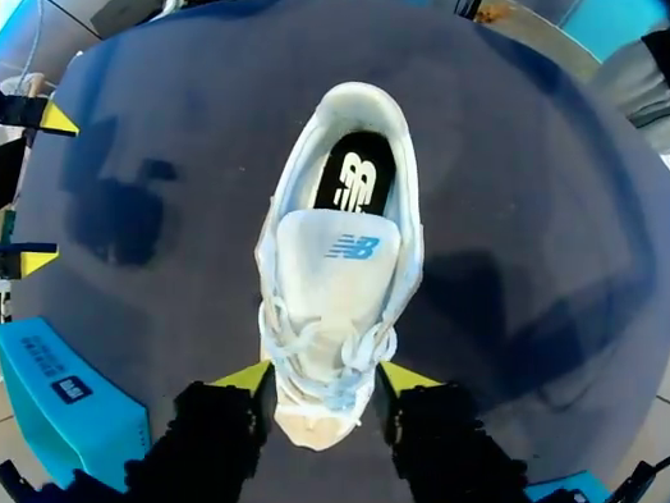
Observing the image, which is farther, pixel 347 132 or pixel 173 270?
pixel 173 270

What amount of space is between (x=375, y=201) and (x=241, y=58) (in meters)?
0.27

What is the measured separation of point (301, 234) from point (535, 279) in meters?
0.25

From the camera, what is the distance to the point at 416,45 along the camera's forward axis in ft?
0.82

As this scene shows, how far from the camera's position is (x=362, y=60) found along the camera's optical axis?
0.25 m

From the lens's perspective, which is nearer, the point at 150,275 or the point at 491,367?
the point at 491,367

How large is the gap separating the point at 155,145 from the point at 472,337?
1.408ft

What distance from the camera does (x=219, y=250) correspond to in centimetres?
25.8

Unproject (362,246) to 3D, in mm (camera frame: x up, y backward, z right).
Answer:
(3, -151, 15)

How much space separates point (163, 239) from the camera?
0.867 feet

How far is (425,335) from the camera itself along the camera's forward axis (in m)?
0.24

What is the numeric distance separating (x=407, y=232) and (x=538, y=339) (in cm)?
22.8

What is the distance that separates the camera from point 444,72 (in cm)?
24.7

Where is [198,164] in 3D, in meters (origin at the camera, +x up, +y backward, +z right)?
(0.098, -0.264, -0.151)

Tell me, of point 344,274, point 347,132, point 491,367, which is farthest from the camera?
point 491,367

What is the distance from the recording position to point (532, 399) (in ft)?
0.73

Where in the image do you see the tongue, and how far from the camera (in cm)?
(335, 255), 15.1 cm

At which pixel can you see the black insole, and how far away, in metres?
(354,177), 0.201 metres

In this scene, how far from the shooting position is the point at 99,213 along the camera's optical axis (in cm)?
27.7
